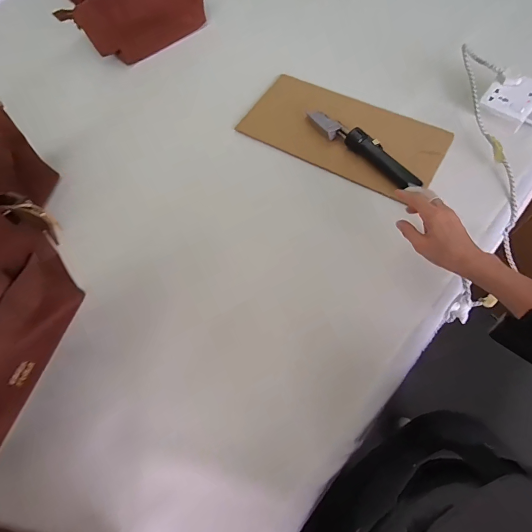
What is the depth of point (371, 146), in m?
0.626
